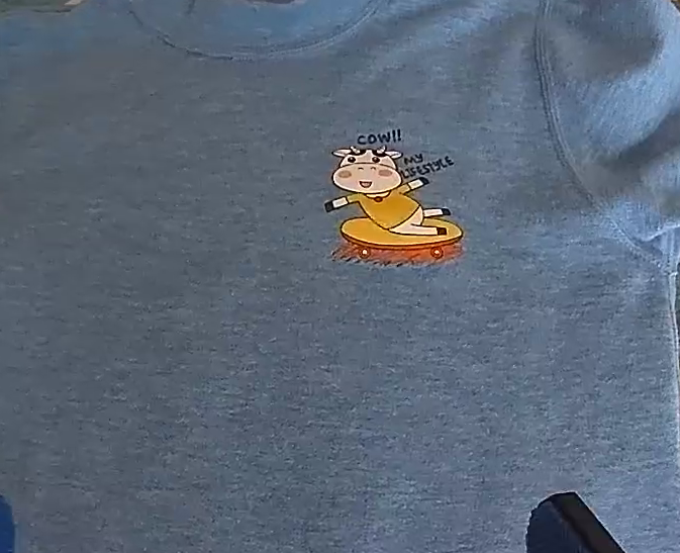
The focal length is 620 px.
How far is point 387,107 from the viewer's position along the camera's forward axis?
255 mm

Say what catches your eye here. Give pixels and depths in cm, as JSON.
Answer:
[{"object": "blue sweatshirt", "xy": [235, 329], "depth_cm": 21.5}]

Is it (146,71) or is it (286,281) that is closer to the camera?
(286,281)

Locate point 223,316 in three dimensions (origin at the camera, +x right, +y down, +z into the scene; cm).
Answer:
(-4.1, 1.4, 21.7)

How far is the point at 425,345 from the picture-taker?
0.213 m

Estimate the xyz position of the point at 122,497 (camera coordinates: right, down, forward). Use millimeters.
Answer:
(-72, 75, 190)

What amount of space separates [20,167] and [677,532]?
0.298 metres

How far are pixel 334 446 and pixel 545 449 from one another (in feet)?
0.236

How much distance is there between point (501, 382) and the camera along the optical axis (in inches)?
8.16

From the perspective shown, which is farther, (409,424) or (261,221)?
(261,221)

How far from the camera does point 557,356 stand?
8.30 inches

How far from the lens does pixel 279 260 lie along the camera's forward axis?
0.740 ft

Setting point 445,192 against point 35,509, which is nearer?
point 35,509

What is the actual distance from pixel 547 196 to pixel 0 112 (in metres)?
0.247

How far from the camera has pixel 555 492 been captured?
19.1cm

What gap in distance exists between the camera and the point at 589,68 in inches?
10.24

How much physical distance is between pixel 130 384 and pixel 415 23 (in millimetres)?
205

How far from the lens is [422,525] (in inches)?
7.40
